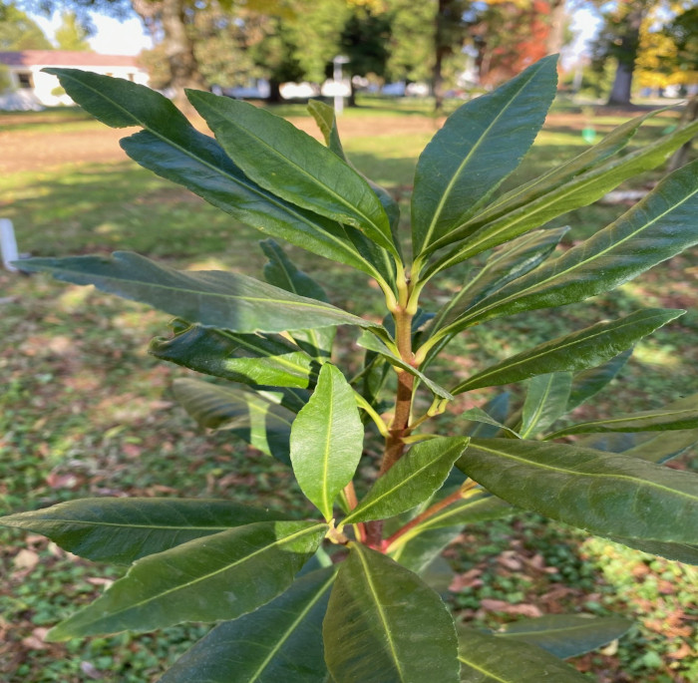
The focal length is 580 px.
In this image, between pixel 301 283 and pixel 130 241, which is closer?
pixel 301 283

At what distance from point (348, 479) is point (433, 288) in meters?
5.08

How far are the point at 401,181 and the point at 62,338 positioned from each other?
7849 millimetres

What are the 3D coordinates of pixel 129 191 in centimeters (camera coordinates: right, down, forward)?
(-421, -287, 1105)

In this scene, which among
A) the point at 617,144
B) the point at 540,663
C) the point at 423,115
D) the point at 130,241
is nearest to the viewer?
the point at 617,144

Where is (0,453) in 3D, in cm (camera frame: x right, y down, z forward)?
(-201, 64, 333)

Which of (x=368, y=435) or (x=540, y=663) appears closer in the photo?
(x=540, y=663)

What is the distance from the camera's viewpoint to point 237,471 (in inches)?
129

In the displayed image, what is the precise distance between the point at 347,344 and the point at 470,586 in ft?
8.21

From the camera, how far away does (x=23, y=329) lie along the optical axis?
193 inches

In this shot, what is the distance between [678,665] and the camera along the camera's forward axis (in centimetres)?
204

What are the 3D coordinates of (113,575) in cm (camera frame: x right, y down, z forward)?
(-103, 103, 253)

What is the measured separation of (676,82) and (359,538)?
73.2 feet

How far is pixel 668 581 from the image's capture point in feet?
8.07

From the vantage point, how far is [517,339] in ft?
15.3

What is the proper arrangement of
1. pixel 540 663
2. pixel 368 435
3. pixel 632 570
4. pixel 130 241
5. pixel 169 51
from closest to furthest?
pixel 540 663 < pixel 632 570 < pixel 368 435 < pixel 130 241 < pixel 169 51

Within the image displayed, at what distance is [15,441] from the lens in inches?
136

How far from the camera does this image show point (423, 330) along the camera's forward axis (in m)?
1.04

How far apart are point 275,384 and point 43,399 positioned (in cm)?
360

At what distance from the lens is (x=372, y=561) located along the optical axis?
34.5 inches

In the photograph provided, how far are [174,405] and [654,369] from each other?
3452mm

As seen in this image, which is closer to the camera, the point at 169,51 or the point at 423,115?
the point at 169,51

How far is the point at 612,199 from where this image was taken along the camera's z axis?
8.62 m
